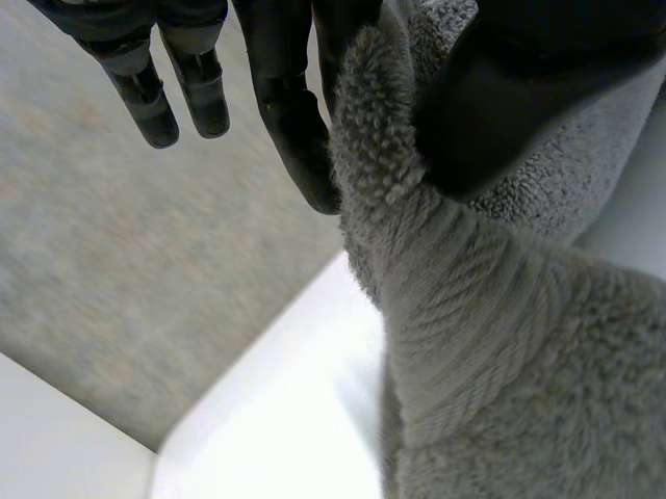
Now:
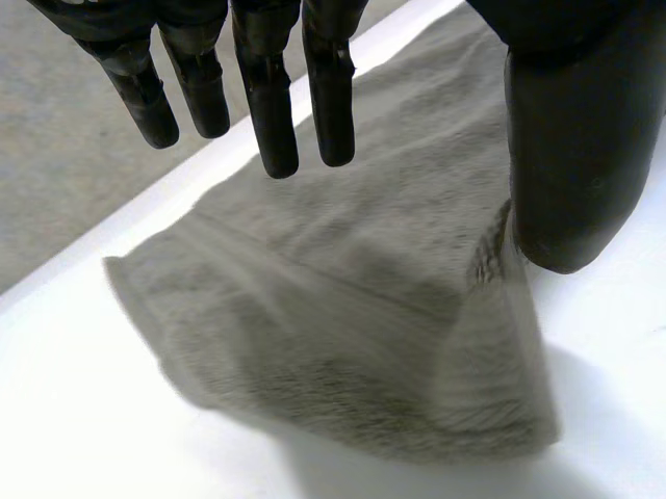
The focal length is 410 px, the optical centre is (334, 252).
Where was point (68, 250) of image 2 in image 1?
[246, 357]
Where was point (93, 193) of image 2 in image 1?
[261, 300]
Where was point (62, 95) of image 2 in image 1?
[231, 217]
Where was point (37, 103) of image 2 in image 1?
[212, 229]
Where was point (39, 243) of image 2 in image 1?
[221, 354]
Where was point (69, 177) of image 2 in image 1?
[240, 289]
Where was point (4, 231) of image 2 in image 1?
[194, 346]
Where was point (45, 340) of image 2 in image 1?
[262, 473]
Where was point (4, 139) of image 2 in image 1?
[190, 266]
